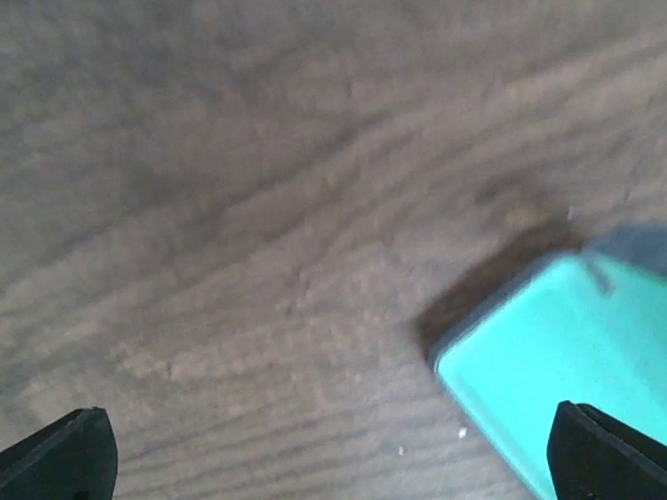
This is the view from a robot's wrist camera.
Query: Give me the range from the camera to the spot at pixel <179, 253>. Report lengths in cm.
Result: Approximately 18.8 cm.
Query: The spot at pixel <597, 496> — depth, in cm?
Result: Approximately 7.9 cm.
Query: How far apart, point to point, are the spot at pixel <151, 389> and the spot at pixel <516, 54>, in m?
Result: Approximately 0.186 m.
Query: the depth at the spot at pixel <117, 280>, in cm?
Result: Approximately 18.9 cm.
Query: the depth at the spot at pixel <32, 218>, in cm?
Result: Approximately 18.8 cm.
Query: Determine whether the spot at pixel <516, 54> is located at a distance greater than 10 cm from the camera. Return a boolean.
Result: True
